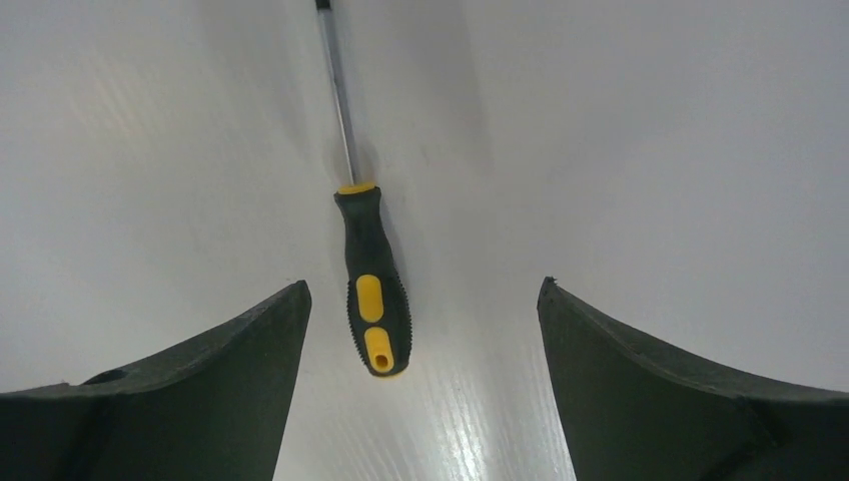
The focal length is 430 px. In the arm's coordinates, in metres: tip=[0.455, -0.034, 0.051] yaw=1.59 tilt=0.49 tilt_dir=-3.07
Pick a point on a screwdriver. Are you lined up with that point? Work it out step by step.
Screwdriver: pixel (378, 308)
Where the gripper would land: (427, 241)
Gap right in the image ≈ -0.018 m
Gap up in the image ≈ -0.020 m
Image right, in the arm's axes = (cos(yaw), sin(yaw)) = (cos(1.59), sin(1.59)) = (-0.019, 1.000)
Image up, in the arm's axes = (-sin(yaw), cos(yaw)) = (-1.000, -0.019)
Move = gap right × image right + gap up × image up = -0.018 × (-0.019, 1.000) + (-0.020) × (-1.000, -0.019) = (0.020, -0.018) m
Goal = tip + move = (0.455, -0.034) + (0.020, -0.018) = (0.475, -0.052) m
Distance to move = √(0.020² + (-0.018)²) = 0.027 m
Lined up (within 0.02 m)? 0.027 ≥ 0.02, so no
